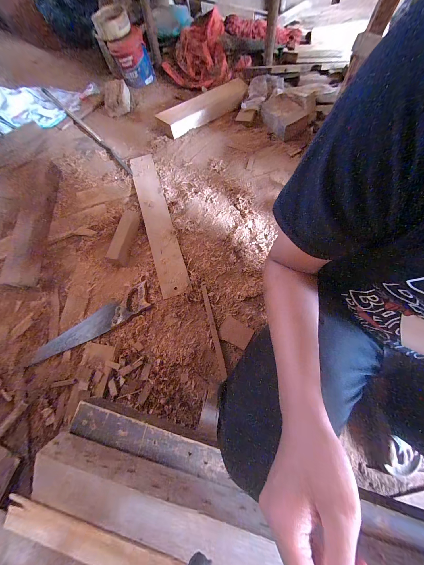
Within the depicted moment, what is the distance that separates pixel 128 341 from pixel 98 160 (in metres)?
0.902

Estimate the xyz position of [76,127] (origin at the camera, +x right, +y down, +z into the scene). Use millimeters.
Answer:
(-721, -828, 1103)

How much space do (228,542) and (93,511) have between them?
21.9 cm

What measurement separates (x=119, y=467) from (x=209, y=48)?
1.656 m

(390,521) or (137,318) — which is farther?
(137,318)

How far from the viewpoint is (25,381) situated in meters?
0.732

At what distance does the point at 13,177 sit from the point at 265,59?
144.7cm

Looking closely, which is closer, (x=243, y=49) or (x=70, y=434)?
(x=70, y=434)

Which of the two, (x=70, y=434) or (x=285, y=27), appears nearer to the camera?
(x=70, y=434)

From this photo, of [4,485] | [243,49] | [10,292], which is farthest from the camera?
[243,49]

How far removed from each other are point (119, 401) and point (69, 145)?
123.2 centimetres

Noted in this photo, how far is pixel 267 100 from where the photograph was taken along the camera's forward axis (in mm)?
1036

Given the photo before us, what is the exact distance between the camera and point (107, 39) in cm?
100.2

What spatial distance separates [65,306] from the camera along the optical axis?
0.825 meters

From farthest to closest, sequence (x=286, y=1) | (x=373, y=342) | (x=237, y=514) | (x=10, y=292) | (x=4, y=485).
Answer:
(x=286, y=1), (x=10, y=292), (x=4, y=485), (x=373, y=342), (x=237, y=514)

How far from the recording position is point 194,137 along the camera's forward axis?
1.027 m

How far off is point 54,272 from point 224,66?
135.3cm

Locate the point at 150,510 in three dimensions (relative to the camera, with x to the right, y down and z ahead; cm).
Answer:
(-9.3, 34.8, 31.6)

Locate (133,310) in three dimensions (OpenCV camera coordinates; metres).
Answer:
(-0.287, 0.104, 0.759)

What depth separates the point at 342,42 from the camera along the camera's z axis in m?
1.057

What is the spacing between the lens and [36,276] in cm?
85.1

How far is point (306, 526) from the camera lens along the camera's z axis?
167 mm

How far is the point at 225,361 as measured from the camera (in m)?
0.686
